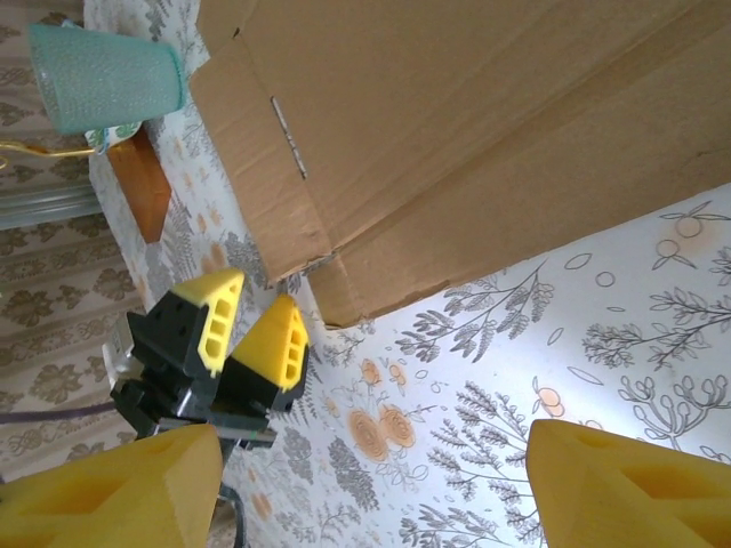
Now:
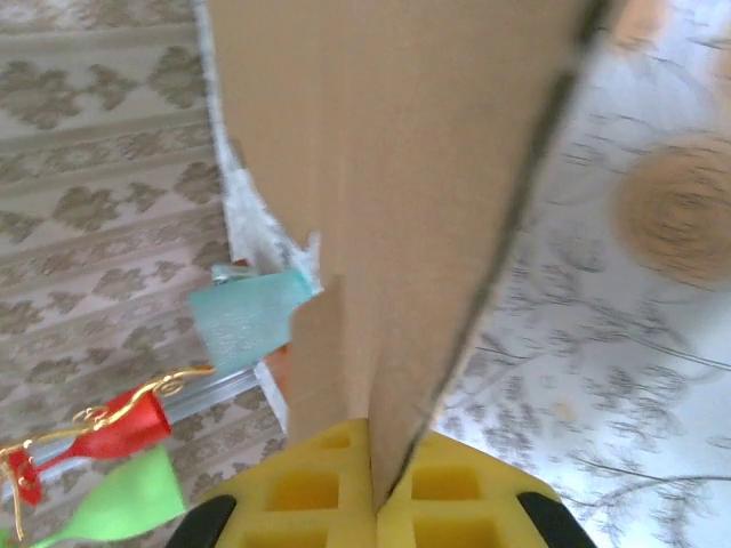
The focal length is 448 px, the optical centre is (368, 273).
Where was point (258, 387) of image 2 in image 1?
[99, 214]
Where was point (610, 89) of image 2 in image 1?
out of view
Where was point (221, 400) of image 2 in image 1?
[51, 219]
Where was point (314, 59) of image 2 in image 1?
out of view
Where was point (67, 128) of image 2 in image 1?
out of view
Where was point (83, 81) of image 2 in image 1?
out of view
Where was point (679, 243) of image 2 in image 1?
out of view
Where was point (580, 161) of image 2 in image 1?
out of view
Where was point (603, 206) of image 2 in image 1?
out of view
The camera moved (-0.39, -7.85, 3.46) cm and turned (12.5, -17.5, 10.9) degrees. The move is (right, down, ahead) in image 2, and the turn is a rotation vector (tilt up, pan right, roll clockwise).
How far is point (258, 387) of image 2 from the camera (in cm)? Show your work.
In image 1: (99, 214)
Lens distortion: small
Corrected for the turn = (99, 214) rotated by (-12.5, 17.5, -10.9) degrees = (263, 347)
Shift in y = 347 − 387 = -40 px
Pixels from centre = 347 − 273 = 74 px
Depth = (focal length × move down − pixels from centre × move ahead) / shift = (448 × (-7.85) − 74 × 3.46) / (-40) = (-3516.8 − 256.04) / (-40) = -3772.84 / (-40) = 94.3 cm
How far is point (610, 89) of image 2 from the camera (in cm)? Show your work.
In image 1: out of view, so can't triangulate
Depth by eye ≈ 12.2 cm
